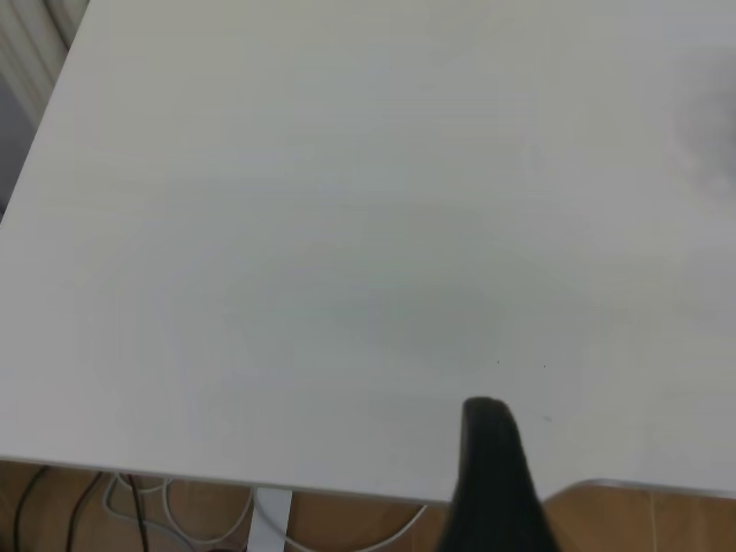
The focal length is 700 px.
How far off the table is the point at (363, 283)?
0 mm
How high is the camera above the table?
470 mm
